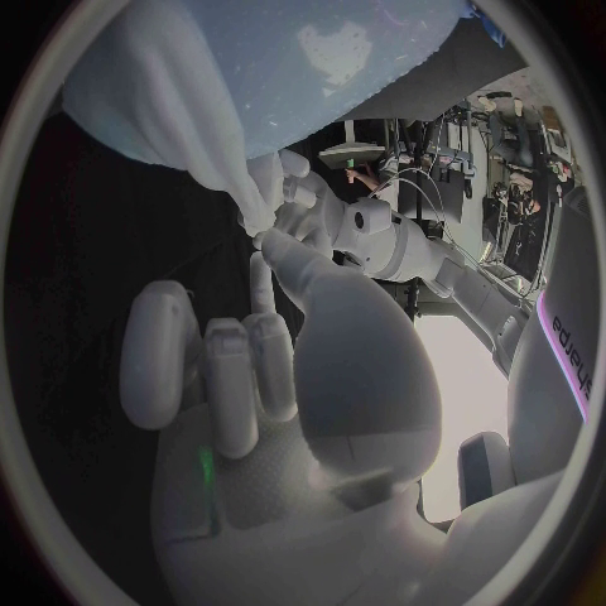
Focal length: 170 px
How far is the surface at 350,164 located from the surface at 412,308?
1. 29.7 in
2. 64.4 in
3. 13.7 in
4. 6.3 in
2

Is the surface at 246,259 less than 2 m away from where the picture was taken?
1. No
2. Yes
2

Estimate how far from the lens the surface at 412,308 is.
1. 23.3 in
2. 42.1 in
1

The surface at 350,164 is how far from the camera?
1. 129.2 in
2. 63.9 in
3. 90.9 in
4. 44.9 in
2

